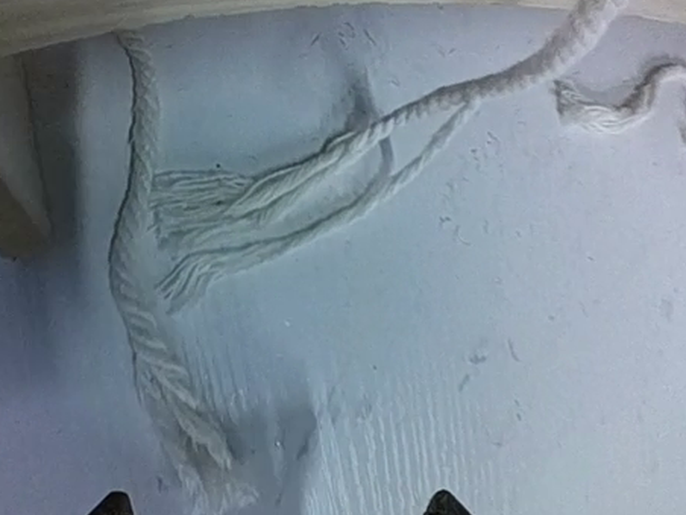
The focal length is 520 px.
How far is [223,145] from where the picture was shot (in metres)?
0.14

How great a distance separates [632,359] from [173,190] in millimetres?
190

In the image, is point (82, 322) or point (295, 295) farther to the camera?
point (295, 295)

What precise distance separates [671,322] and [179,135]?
22.5 centimetres

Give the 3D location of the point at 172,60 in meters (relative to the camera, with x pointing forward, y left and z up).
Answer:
(0.134, 0.047, 0.056)

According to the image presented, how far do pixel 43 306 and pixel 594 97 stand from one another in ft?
0.74

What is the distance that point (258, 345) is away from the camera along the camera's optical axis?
5.24 inches

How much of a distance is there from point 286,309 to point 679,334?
196 mm

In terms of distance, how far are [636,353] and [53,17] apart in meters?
0.23

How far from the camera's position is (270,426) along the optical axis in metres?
0.13

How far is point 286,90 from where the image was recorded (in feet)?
0.48

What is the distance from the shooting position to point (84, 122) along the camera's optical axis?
12.2 cm

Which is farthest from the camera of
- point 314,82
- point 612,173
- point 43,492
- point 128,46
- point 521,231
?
point 612,173

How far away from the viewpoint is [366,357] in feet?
0.48

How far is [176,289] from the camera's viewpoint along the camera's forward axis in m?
0.13

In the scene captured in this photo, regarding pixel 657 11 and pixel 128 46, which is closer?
pixel 657 11

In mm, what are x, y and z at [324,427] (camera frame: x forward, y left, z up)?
(137, 5, -46)

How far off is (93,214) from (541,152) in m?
0.16

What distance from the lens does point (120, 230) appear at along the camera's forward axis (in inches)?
4.82

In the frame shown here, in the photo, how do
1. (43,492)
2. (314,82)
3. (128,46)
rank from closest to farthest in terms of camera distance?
(43,492) < (128,46) < (314,82)

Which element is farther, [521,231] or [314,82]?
[521,231]

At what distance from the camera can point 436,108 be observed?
16.9 cm

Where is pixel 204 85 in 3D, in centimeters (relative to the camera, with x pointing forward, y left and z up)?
(13.7, 3.8, 4.8)
